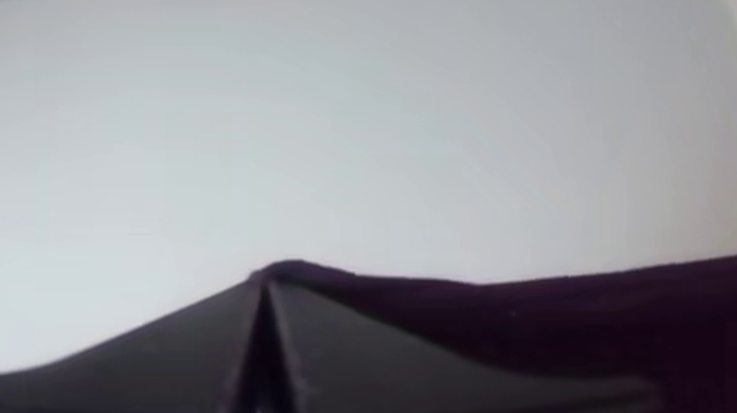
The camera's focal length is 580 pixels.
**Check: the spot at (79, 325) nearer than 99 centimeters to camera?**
Yep

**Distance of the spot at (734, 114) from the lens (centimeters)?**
Looks like 104.2 centimeters.

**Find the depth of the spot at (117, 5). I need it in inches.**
Depth: 33.6 inches.

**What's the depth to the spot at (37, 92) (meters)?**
It's 0.811 meters away.

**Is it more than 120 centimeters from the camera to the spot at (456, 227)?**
Nope

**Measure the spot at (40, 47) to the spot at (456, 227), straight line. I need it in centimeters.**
They're about 74.5 centimeters apart.

